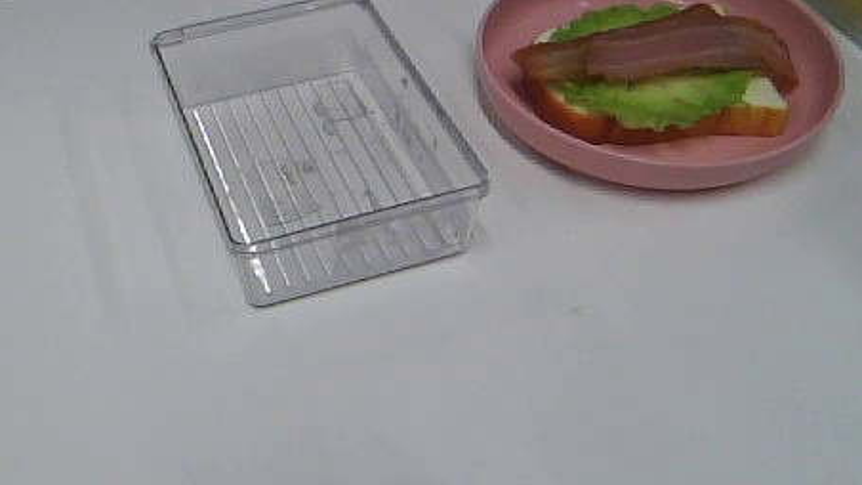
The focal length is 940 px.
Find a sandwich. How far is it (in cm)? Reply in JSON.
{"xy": [628, 73], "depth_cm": 53.5}
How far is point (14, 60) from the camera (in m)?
0.61
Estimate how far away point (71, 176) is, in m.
0.54
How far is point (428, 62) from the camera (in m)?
0.60
